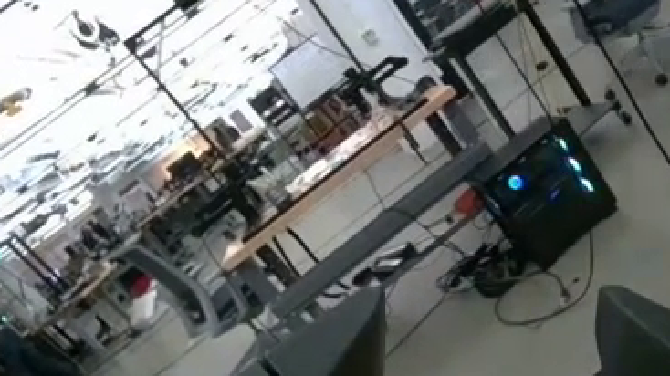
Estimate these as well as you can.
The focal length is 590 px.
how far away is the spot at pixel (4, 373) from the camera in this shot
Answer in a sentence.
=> I'd say 4.47 m.
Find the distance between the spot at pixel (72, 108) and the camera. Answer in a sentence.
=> The depth is 3.84 m.
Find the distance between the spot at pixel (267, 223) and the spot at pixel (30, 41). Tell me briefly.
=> Roughly 1.90 m in a straight line.
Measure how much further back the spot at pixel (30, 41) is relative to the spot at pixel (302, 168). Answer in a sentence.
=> The spot at pixel (30, 41) is 0.56 m farther back.
